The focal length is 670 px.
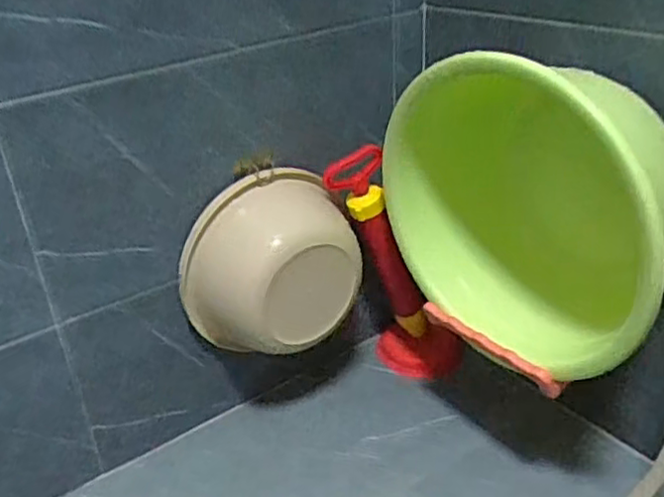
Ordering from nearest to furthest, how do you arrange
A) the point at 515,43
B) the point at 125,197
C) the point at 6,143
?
the point at 6,143
the point at 125,197
the point at 515,43

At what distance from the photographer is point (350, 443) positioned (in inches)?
40.62

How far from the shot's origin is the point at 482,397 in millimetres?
1113

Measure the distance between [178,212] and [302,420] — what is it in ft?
1.286

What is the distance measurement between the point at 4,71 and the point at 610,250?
0.778 meters

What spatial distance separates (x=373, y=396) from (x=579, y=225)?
435 mm

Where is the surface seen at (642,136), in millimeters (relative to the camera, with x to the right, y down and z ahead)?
(366, -132, 837)

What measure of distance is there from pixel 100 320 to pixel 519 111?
60.3 cm

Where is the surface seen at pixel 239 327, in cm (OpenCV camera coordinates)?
(-13.8, 11.8, 99.1)

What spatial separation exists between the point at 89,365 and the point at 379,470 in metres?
0.445

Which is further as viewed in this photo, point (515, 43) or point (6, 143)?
point (515, 43)

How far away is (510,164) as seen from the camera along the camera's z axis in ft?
2.775

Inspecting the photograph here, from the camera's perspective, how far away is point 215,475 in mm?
986

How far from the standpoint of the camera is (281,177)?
0.958 meters

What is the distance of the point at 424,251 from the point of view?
967 mm

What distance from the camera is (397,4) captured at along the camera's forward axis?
102.8cm

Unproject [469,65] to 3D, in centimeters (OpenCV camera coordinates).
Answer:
(14.5, -19.5, 74.0)

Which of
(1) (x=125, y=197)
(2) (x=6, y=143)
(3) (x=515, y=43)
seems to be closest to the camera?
(2) (x=6, y=143)

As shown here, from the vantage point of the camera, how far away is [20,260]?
80.8 cm

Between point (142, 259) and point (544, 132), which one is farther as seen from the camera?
point (142, 259)

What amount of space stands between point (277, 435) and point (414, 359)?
0.276m

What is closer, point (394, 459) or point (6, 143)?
point (6, 143)

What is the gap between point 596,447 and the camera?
1007mm
